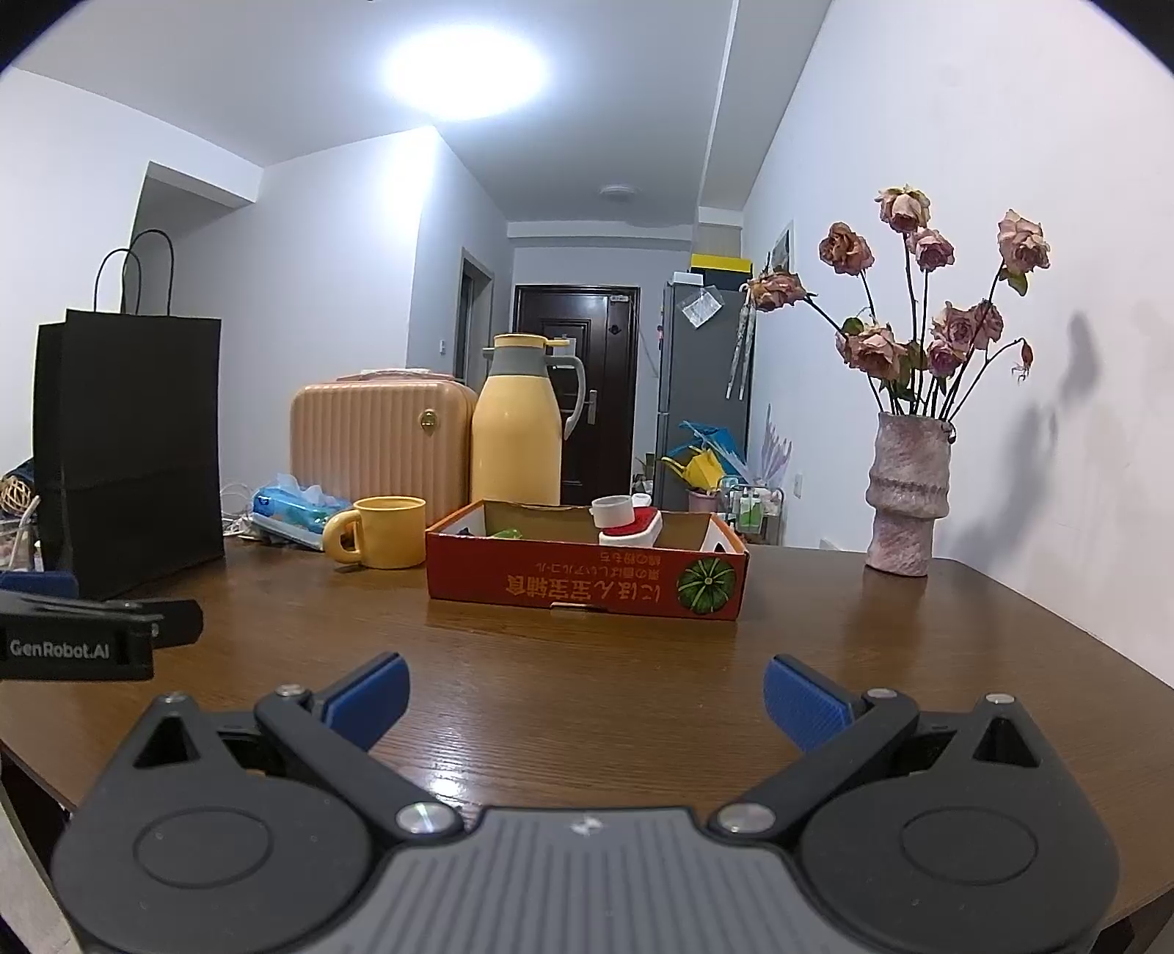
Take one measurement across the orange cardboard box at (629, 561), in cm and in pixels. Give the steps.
Actual size ≈ 32.3 cm
Opposite edges: (426, 550), (746, 568)
Size in pixels = √((746 − 426)² + (568 − 550)²) = 321 px
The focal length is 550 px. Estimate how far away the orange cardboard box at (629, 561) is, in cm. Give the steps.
Distance from the camera = focal length × actual size / size in pixels = 550 × 32.3 / 321 = 55.3 cm
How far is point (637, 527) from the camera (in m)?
0.571
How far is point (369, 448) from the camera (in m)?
0.783
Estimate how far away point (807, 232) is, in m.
1.875
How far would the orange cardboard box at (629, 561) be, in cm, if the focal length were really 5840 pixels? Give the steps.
Distance from the camera = focal length × actual size / size in pixels = 5840 × 32.3 / 321 = 587.6 cm
